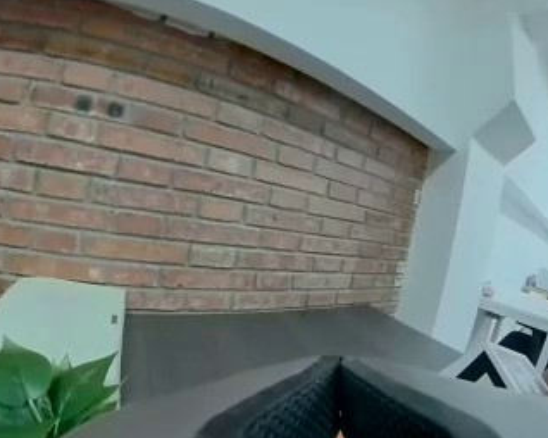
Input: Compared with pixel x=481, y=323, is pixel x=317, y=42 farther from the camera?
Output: No.
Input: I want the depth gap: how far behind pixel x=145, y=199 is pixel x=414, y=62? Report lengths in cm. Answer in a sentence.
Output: Measured from the camera, pixel x=414, y=62 sits behind pixel x=145, y=199 by 10.5 cm.
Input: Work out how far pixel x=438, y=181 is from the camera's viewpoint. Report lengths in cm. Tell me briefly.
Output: The camera's distance to pixel x=438, y=181 comes out to 93.1 cm.
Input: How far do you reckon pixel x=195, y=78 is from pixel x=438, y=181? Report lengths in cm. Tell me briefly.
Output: The distance from pixel x=195, y=78 to pixel x=438, y=181 is 94.6 cm.
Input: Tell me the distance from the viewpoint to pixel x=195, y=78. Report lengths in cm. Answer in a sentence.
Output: From where the picture was taken, pixel x=195, y=78 is about 60.7 cm away.
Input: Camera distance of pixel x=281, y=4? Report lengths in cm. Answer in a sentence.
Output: From the viewpoint of this photo, pixel x=281, y=4 is 52.0 cm away.
